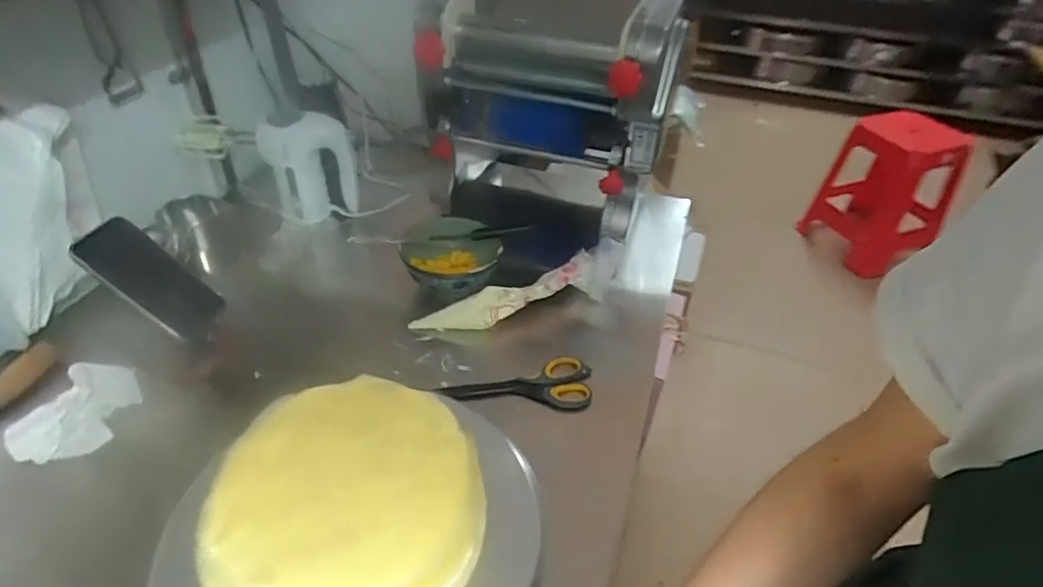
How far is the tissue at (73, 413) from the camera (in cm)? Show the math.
Edge pixels: (30, 461), (127, 367)
Actual size ≈ 15.9 cm
Size in pixels = √((127 - 30)² + (461 - 367)²) = 135 px
Focal length ≈ 600 px
Depth = focal length · actual size / size in pixels = 600 · 15.9 / 135 = 70.7 cm
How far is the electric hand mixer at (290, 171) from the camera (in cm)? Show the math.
Edge pixels: (179, 144), (351, 139)
Actual size ≈ 28.6 cm
Size in pixels = √((351 - 179)² + (144 - 139)²) = 172 px
Depth = focal length · actual size / size in pixels = 600 · 28.6 / 172 = 99.8 cm
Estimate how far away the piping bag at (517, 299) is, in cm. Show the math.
Edge pixels: (408, 328), (617, 255)
Actual size ≈ 31.8 cm
Size in pixels = √((617 - 408)² + (328 - 255)²) = 221 px
Depth = focal length · actual size / size in pixels = 600 · 31.8 / 221 = 86.3 cm
